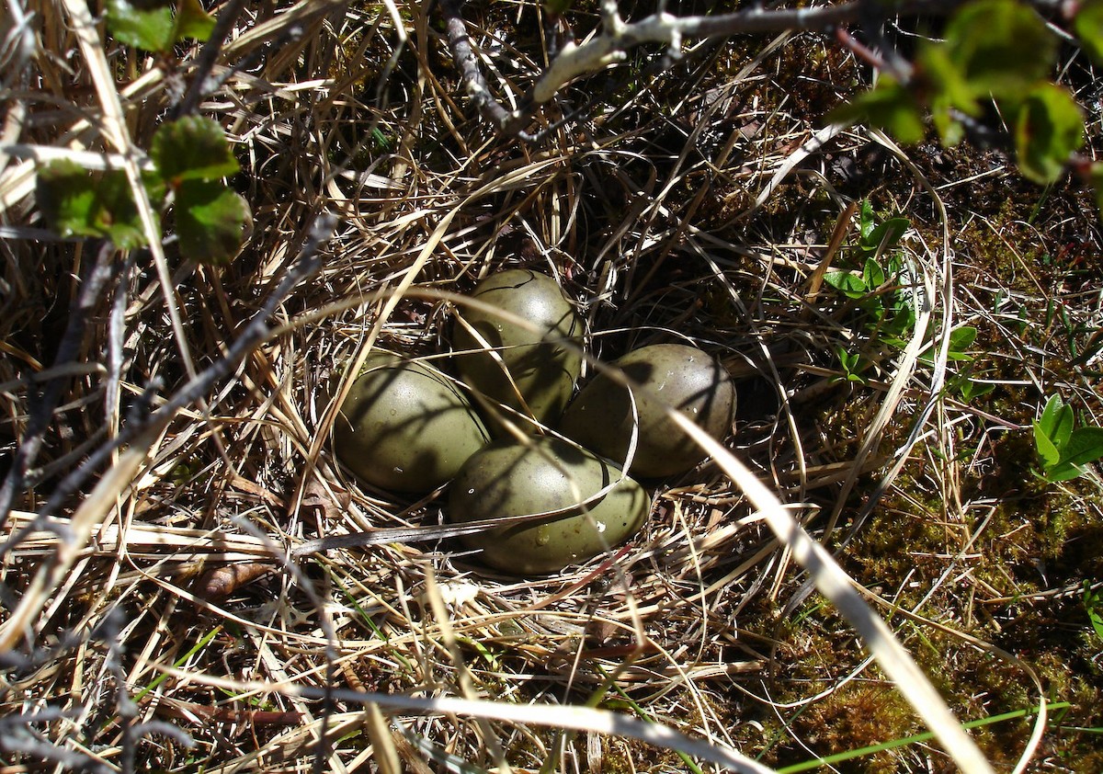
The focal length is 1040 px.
d(the olive green egg at column 545, row 493, the small green plant at column 878, row 277): 11 centimetres
d(the spot at pixel column 988, row 453, the green leaf at column 89, row 204): 24 centimetres
d(the spot at pixel column 912, row 611, the spot at pixel column 993, row 496): 4 centimetres
range to the olive green egg at column 545, row 493: 28 centimetres
the small green plant at column 878, row 277 observed depth: 30 centimetres
farther from viewpoint the spot at pixel column 993, row 496 vs the green leaf at column 89, row 204: the spot at pixel column 993, row 496
the spot at pixel column 988, row 453 distance from viewpoint: 30 centimetres
